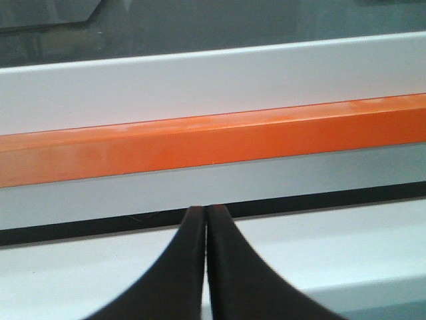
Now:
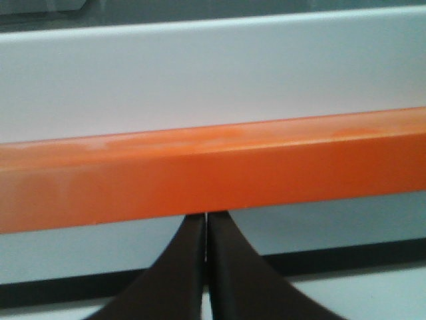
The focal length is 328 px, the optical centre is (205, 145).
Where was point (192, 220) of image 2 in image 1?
on the gripper
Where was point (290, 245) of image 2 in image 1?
[252, 198]
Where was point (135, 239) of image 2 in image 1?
[145, 195]
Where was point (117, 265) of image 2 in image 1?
[133, 214]
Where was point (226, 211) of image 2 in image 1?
on the gripper
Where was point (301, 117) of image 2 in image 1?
[253, 109]
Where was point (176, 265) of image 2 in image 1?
on the gripper
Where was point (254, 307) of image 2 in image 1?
on the gripper
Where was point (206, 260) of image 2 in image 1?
on the gripper
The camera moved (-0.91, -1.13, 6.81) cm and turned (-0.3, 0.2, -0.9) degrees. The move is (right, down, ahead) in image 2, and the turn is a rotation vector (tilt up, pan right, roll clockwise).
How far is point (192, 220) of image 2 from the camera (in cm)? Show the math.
Match in image 1: it moves with the camera, so can't triangulate
Depth by eye ~ 10.2 cm
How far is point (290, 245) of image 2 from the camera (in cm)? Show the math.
Match in image 1: (252, 198)
Lens distortion: small
Without the rotation = (252, 198) rotated by (0.3, -0.2, 0.9) degrees = (250, 197)
Disparity in y = 197 - 245 = -48 px
Pixels from centre = 197 - 145 = 52 px
Depth = (focal length * move down - pixels from centre * move ahead) / disparity = (328 * (-1.13) - 52 * 6.81) / (-48) = (-370.64 - 354.12) / (-48) = -724.76 / (-48) = 15.1 cm
